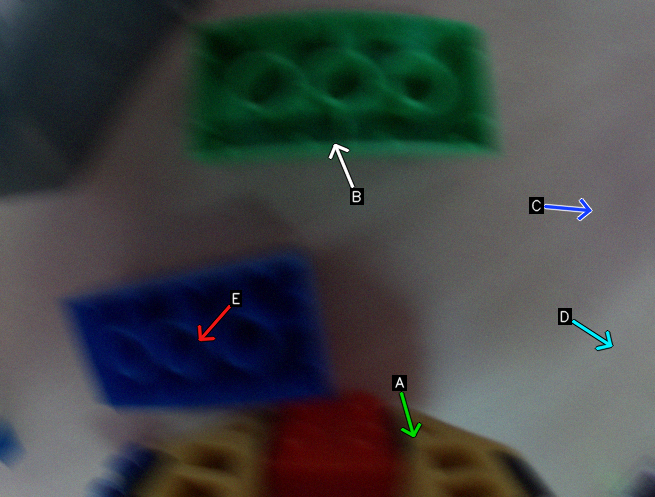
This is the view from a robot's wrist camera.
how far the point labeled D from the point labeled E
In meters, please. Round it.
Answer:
0.15 metres
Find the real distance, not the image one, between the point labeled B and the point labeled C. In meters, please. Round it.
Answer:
0.09 metres
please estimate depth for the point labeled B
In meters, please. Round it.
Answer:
0.06 metres
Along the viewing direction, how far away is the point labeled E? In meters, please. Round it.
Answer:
0.07 metres
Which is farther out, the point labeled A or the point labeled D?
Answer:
The point labeled D
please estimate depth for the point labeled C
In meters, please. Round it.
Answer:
0.09 metres
